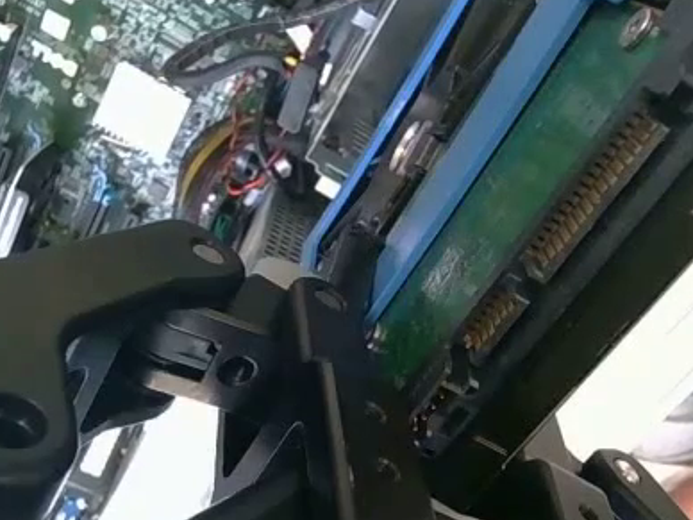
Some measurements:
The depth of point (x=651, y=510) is one hundred six millimetres.
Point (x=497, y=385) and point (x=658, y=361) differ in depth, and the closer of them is point (x=497, y=385).
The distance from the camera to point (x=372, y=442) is eighty-five millimetres.
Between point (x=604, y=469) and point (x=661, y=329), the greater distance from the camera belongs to point (x=661, y=329).
